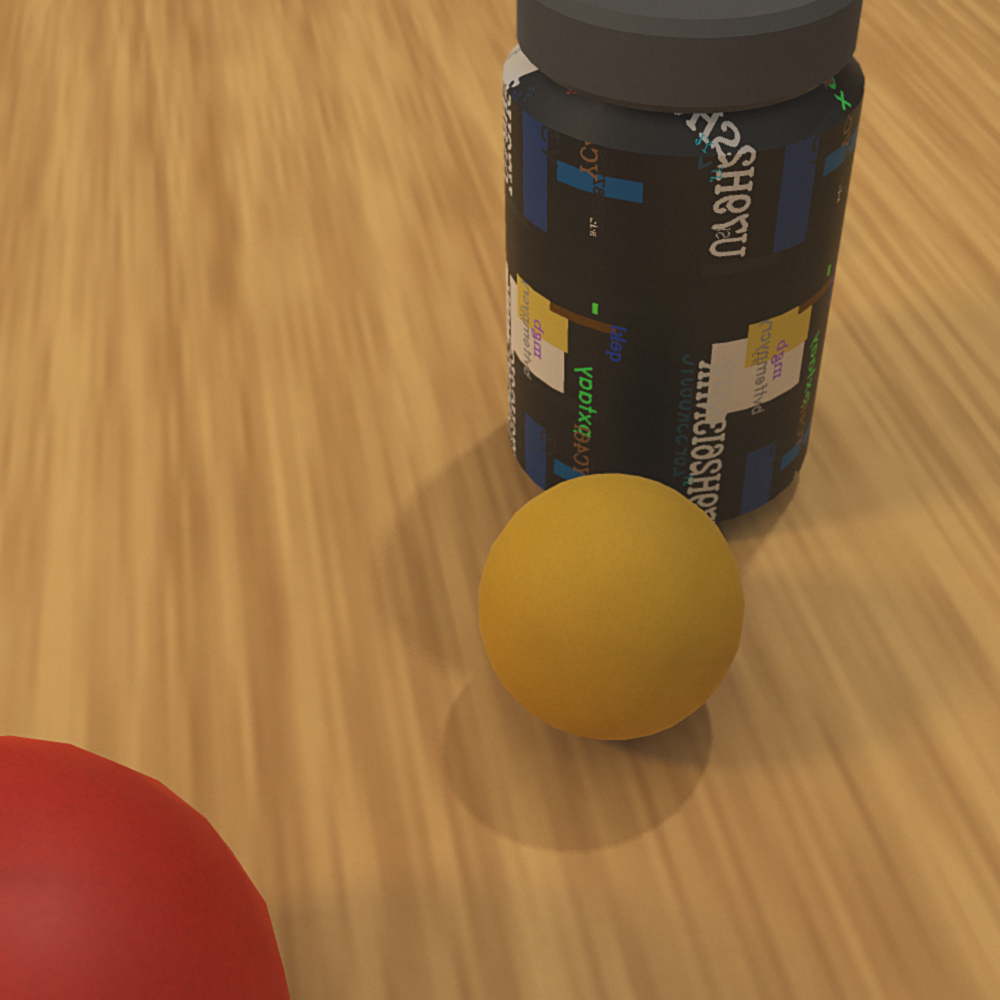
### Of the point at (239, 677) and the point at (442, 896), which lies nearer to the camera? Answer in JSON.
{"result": "point at (442, 896)"}

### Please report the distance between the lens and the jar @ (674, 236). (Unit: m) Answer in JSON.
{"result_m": 0.230}

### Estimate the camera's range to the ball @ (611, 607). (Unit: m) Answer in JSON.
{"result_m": 0.212}

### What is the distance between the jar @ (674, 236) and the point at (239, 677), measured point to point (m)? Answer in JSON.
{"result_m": 0.108}

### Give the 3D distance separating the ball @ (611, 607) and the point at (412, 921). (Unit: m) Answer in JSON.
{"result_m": 0.056}

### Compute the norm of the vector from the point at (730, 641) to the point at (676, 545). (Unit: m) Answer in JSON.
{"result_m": 0.019}

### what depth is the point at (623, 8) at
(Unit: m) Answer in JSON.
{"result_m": 0.214}

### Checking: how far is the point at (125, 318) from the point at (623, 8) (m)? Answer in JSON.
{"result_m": 0.169}

